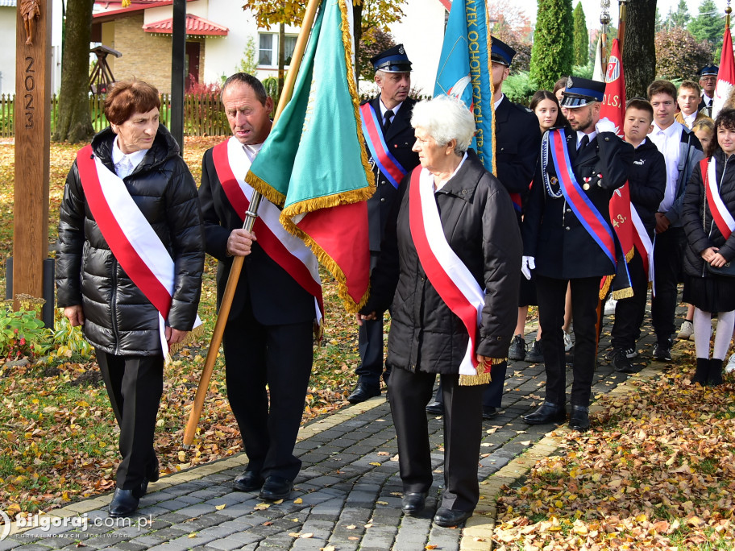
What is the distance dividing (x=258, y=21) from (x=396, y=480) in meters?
12.1

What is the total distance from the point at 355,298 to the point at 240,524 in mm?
1301

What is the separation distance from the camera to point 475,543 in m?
4.50

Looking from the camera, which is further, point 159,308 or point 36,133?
point 36,133

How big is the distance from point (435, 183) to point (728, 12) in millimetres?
10996

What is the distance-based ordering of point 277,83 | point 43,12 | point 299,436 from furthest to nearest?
1. point 277,83
2. point 43,12
3. point 299,436

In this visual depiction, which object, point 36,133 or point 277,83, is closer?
point 36,133

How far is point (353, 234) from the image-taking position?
5.01m

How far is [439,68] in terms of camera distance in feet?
19.5

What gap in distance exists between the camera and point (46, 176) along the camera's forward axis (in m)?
7.91

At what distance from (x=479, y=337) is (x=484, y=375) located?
183 millimetres

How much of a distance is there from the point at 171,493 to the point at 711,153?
4.96m

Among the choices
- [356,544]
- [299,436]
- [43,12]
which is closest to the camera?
[356,544]

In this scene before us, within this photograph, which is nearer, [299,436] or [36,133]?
[299,436]

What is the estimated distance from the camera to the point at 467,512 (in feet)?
15.5

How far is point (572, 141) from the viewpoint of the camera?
6.49 meters

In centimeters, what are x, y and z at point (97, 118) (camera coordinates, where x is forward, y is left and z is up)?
(2827, 808, 471)

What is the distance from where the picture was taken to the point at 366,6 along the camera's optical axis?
16362 mm

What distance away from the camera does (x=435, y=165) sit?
182 inches

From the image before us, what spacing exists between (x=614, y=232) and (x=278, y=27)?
38.1m

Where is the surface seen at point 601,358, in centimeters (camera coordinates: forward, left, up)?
(859, -214, -76)

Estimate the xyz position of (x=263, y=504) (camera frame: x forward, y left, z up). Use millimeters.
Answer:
(4900, 538, -1191)

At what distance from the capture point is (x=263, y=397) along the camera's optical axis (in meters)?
5.18
